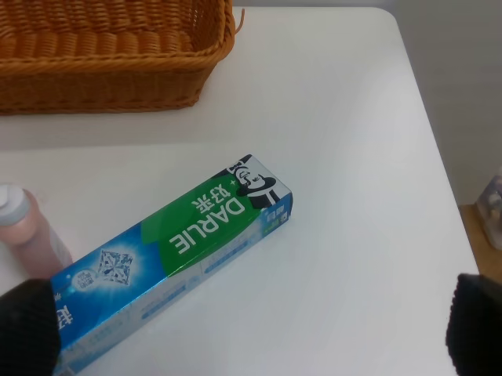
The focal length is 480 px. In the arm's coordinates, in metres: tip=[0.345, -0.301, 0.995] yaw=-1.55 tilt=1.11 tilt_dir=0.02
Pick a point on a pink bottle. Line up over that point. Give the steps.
Pink bottle: at (27, 227)
Where the gripper would land: below the image
Error right in the image ≈ -0.150 m
Error up in the image ≈ 0.146 m
Image right, in the arm's axes = (cos(yaw), sin(yaw)) = (cos(-1.55), sin(-1.55)) = (0.021, -1.000)
Image up, in the arm's axes = (-sin(yaw), cos(yaw)) = (1.000, 0.021)
Move = error right · image right + error up · image up = -0.150 · (0.021, -1.000) + 0.146 · (1.000, 0.021) = (0.143, 0.153) m
New position = tip + move = (0.345, -0.301) + (0.143, 0.153) = (0.488, -0.148) m
Distance to move = √(0.143² + 0.153²) = 0.209 m
Lined up before moving (within 0.02 m)? 0.209 ≥ 0.02, so no
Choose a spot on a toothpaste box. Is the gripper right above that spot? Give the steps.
Toothpaste box: at (173, 251)
Where the gripper would land: below the image
Error right in the image ≈ -0.056 m
Error up in the image ≈ 0.158 m
Image right, in the arm's axes = (cos(yaw), sin(yaw)) = (cos(-1.55), sin(-1.55)) = (0.021, -1.000)
Image up, in the arm's axes = (-sin(yaw), cos(yaw)) = (1.000, 0.021)
Move = error right · image right + error up · image up = -0.056 · (0.021, -1.000) + 0.158 · (1.000, 0.021) = (0.157, 0.059) m
New position = tip + move = (0.345, -0.301) + (0.157, 0.059) = (0.502, -0.242) m
Distance to move = √(0.157² + 0.059²) = 0.168 m
Lined up (within 0.02 m)? 0.168 ≥ 0.02, so no
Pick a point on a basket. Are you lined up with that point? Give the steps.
Basket: at (103, 82)
Where the gripper would land: below the image
Error right in the image ≈ -0.137 m
Error up in the image ≈ 0.339 m
Image right, in the arm's axes = (cos(yaw), sin(yaw)) = (cos(-1.55), sin(-1.55)) = (0.021, -1.000)
Image up, in the arm's axes = (-sin(yaw), cos(yaw)) = (1.000, 0.021)
Move = error right · image right + error up · image up = -0.137 · (0.021, -1.000) + 0.339 · (1.000, 0.021) = (0.336, 0.144) m
New position = tip + move = (0.345, -0.301) + (0.336, 0.144) = (0.681, -0.157) m
Distance to move = √(0.336² + 0.144²) = 0.366 m
Lined up (within 0.02 m)? 0.366 ≥ 0.02, so no
